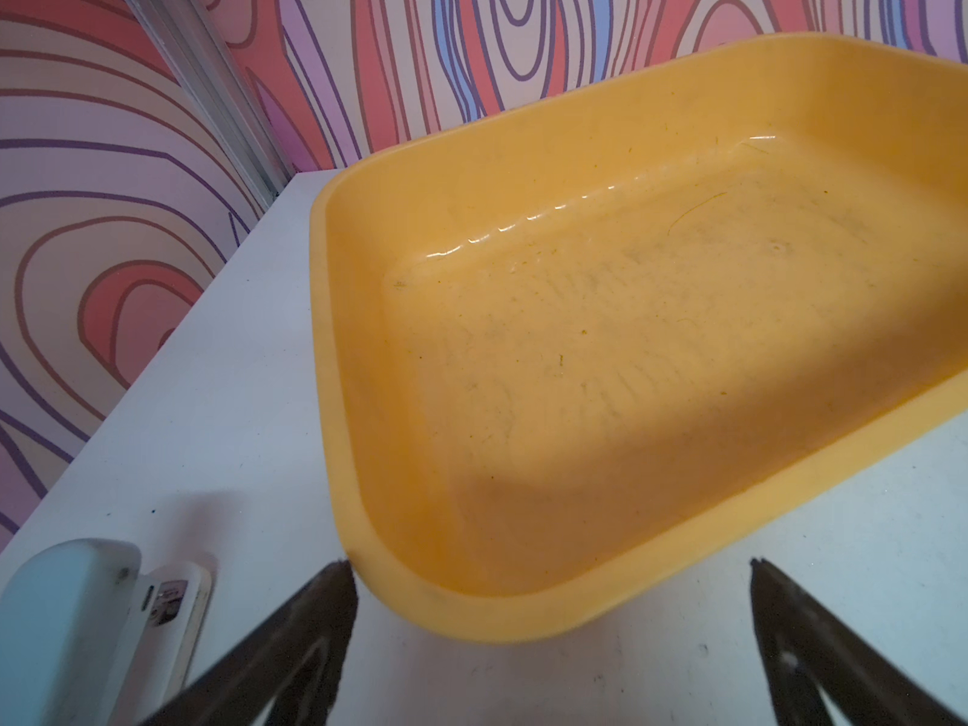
### How much should the hand move in the plane at right angles to the fingers to point right at the yellow tray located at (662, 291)?
(a) 7cm right / 1cm up
(b) 7cm left / 1cm up
(a) 7cm right / 1cm up

